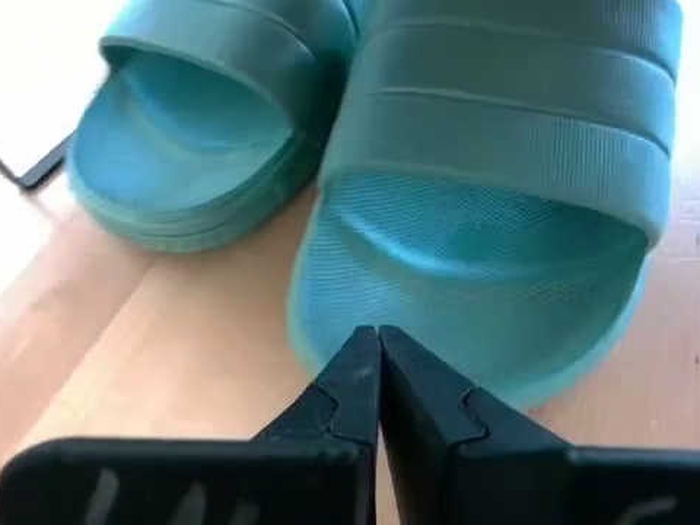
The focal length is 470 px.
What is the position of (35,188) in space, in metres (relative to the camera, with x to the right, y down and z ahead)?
(-0.134, -0.031, 0.193)

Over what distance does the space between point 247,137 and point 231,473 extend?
16.4 centimetres

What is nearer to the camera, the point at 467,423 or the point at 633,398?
the point at 467,423

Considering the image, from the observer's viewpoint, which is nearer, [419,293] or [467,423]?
[467,423]

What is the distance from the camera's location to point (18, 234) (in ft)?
0.590

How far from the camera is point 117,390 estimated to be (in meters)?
0.145

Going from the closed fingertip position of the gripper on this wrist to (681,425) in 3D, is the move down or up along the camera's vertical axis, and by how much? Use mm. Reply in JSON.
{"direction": "down", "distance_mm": 25}

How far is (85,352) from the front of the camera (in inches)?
5.97

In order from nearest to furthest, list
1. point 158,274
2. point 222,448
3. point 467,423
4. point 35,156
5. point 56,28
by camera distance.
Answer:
point 222,448, point 467,423, point 158,274, point 35,156, point 56,28

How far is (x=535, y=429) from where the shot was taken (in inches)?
2.52

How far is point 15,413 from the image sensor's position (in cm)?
14.1

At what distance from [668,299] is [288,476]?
16.0 cm

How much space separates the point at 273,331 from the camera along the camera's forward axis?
154mm

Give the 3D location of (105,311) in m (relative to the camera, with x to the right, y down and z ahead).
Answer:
(-0.086, 0.017, 0.160)

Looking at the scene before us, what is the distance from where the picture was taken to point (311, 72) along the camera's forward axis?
0.172 metres

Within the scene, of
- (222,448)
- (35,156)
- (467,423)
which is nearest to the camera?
(222,448)

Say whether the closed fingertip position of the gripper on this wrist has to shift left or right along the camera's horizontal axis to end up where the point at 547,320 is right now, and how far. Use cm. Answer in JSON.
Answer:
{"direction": "right", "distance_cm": 5.4}

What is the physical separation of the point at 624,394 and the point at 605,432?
0.013 meters

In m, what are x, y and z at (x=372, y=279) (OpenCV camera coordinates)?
(0.007, 0.005, 0.148)

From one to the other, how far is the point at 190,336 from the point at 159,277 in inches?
1.08

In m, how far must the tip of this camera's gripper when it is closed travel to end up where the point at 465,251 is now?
0.058

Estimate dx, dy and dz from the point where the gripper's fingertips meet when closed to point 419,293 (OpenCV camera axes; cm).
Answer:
(1.8, -1.0, 3.9)

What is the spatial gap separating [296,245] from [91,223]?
84mm

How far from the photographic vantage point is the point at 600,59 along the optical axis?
5.35 inches

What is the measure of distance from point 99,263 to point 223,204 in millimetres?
55

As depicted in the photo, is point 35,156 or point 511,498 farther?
point 35,156

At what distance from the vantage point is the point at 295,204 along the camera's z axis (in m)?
0.182
